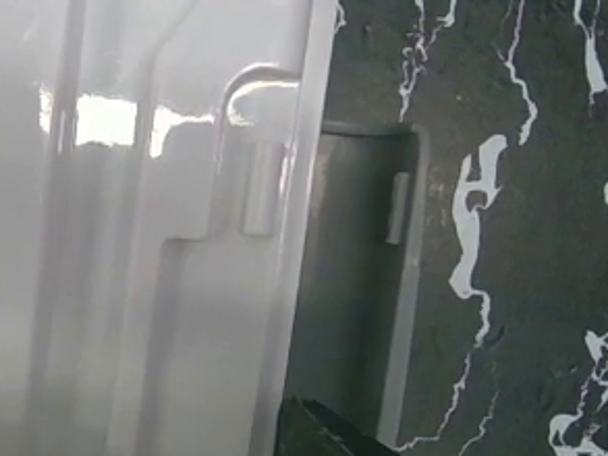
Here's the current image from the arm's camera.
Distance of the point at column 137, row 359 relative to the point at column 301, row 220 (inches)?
1.4 in.
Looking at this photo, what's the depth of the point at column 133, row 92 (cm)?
14.6 cm.
